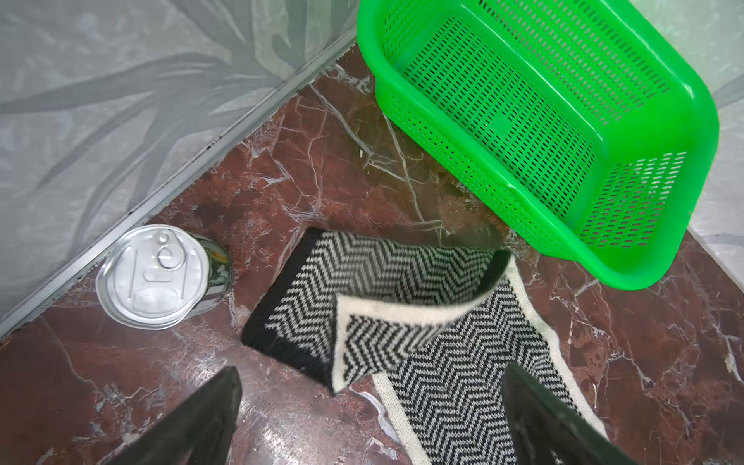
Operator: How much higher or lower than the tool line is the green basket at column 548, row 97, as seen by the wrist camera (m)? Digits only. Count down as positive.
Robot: -0.080
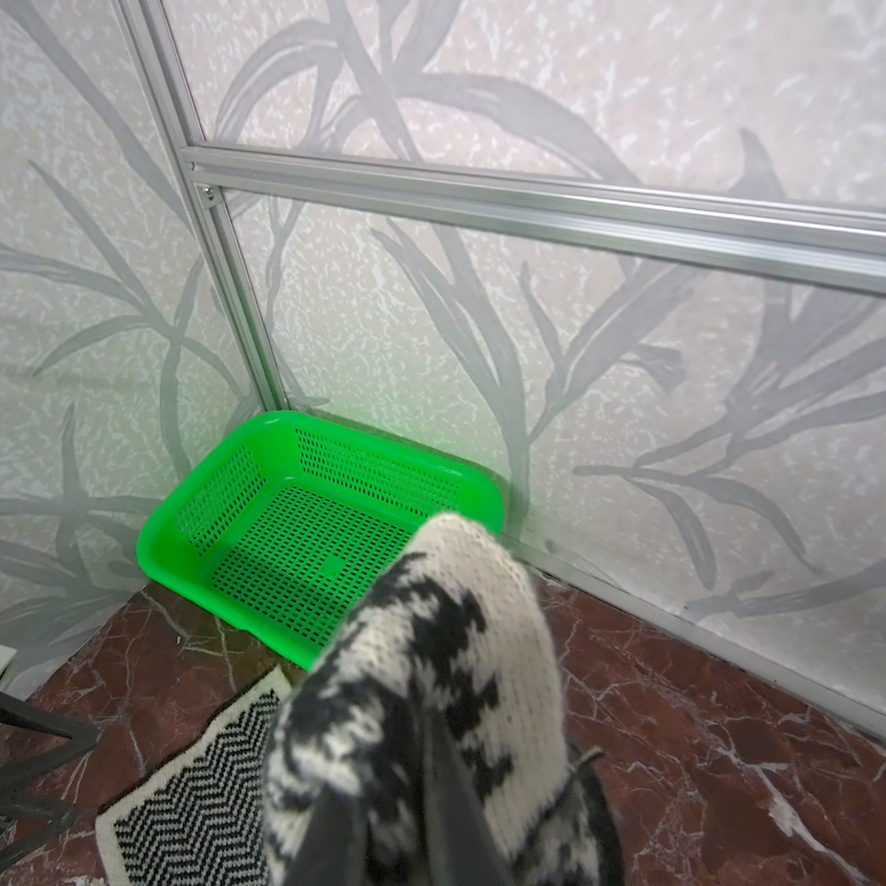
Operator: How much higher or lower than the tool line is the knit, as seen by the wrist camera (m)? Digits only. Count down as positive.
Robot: -0.021
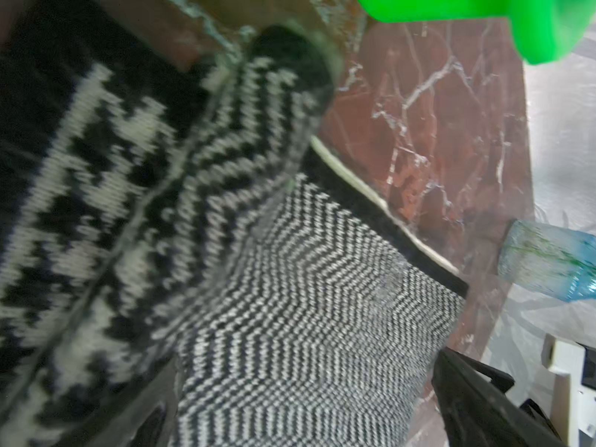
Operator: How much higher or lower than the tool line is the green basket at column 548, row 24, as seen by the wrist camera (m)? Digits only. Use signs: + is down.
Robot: -0.107
